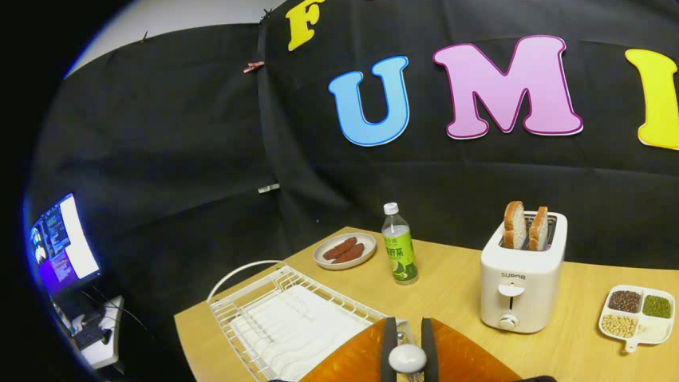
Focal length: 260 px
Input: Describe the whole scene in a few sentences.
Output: A light wooden table holds a white wire rack, a plate of reddish-brown food, a bottle with a green label, a toaster with bread and a divided dish of grains or seeds. Behind it hangs a black curtain decorated with large colourful letters. A lit monitor is visible at the left, and a gripper reaches in from the bottom.
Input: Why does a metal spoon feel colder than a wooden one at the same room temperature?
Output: Metal conducts heat away from your hand faster than wood does.
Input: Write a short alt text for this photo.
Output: A wooden table with a white toaster, a green-labelled bottle, a wire rack and small dishes of food stands in front of a black curtain with colourful letters.
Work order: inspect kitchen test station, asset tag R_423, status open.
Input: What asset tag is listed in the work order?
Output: R_423
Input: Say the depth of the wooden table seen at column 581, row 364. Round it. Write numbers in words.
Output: six inches
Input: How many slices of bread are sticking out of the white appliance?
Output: Two slices
